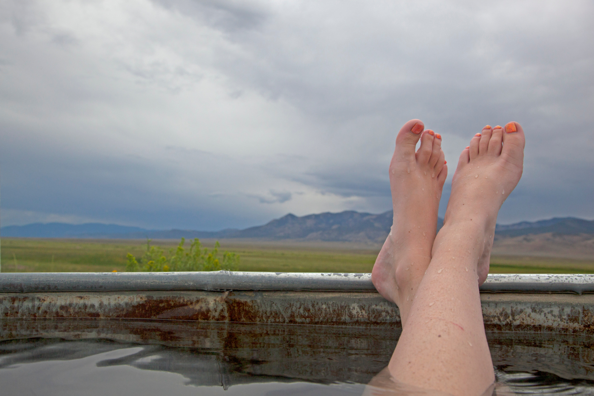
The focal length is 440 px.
> i need the depth for the green shrub near (183, 259)
3.30 m
